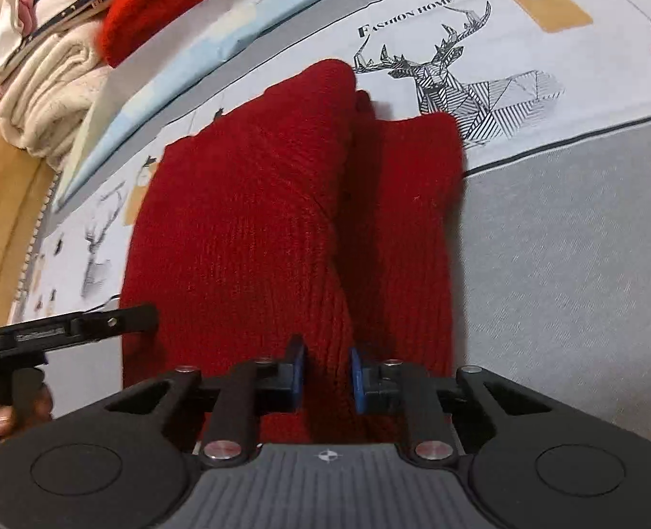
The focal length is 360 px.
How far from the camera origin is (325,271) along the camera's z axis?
15.3cm

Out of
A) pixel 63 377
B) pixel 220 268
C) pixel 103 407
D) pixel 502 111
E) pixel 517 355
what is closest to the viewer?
pixel 103 407

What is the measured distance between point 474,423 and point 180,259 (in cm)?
21.2

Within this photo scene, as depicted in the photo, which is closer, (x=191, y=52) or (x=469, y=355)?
(x=469, y=355)

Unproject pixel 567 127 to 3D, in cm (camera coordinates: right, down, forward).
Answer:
(17.3, -9.8, 20.0)

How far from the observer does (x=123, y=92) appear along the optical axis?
2.285 ft

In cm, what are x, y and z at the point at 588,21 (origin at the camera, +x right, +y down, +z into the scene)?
(24.7, -22.9, 20.9)

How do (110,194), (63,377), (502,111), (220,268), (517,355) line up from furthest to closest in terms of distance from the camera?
1. (110,194)
2. (63,377)
3. (502,111)
4. (220,268)
5. (517,355)

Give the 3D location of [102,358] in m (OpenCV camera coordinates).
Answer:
(-0.309, 0.132, 0.418)

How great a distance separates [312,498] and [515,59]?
334mm

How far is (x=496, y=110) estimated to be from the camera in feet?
0.78

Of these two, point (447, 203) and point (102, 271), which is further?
point (102, 271)

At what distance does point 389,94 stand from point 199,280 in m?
0.23

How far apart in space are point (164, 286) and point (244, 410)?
0.19 metres

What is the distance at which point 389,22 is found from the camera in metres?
0.35

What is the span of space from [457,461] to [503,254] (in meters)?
0.17

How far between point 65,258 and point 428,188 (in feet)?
2.64

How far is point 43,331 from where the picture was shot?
0.17 metres

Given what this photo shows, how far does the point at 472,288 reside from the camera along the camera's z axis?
20.5 cm

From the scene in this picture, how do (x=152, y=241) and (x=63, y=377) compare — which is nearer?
(x=152, y=241)

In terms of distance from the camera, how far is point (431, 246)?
7.86 inches

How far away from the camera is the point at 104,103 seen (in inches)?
27.48

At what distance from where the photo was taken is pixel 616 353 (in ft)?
0.47
